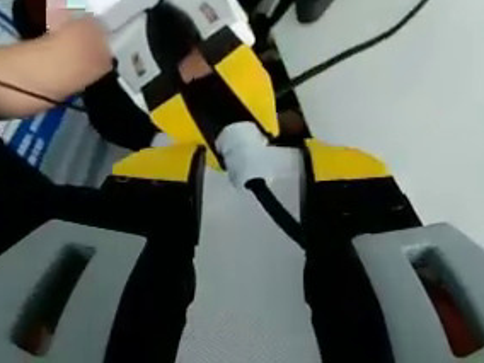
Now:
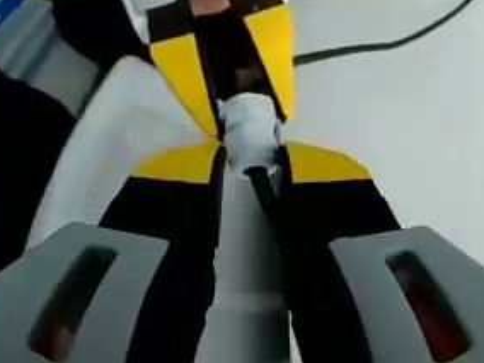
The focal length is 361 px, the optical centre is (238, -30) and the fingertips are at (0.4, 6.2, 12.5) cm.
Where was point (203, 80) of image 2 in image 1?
[197, 127]
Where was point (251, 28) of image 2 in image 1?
[222, 72]
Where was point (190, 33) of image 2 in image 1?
[177, 93]
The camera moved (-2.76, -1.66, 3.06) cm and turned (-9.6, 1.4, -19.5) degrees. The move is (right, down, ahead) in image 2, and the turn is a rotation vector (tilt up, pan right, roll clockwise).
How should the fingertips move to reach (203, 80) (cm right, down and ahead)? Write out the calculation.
Same point in image 1: (197, 127)
Lens distortion: large, but it has little effect on this depth
Without the rotation = (197, 127) rotated by (9.6, -1.4, 19.5) degrees = (153, 38)
Parallax in x = 153 - 203 = -50 px
Pixels from centre = 153 - 238 = -85 px
Depth = (focal length × move right - pixels from centre × move ahead) / parallax = (361 × (-2.76) - (-85) × 3.06) / (-50) = (-996.36 - (-260.1)) / (-50) = -736.26 / (-50) = 14.7 cm
Right of the camera ≈ -1.5 cm
Down from the camera ≈ 4.7 cm
Offset = (right, down, depth) - fingertips = (-1.5, 4.7, 14.7) - (0.4, 6.2, 12.5) = (-1.9, -1.5, 2.2) cm
Between the fingers? no
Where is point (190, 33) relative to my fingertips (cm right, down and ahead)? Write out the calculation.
Same point in image 1: (177, 93)
Lens distortion: small
Without the rotation = (177, 93) rotated by (9.6, -1.4, 19.5) degrees = (144, 3)
Parallax in x = 144 - 190 = -46 px
Pixels from centre = 144 - 238 = -94 px
Depth = (focal length × move right - pixels from centre × move ahead) / parallax = (361 × (-2.76) - (-94) × 3.06) / (-46) = (-996.36 - (-287.64)) / (-46) = -708.72 / (-46) = 15.4 cm
Right of the camera = (x - centre x) × depth / focal length = (190 - 238) × 15.4 / 361 = -2.0 cm
Down from the camera = (y - centre y) × depth / focal length = (33 - (-30)) × 15.4 / 361 = 2.7 cm
Offset = (right, down, depth) - fingertips = (-2.0, 2.7, 15.4) - (0.4, 6.2, 12.5) = (-2.4, -3.5, 2.9) cm
Between the fingers? no
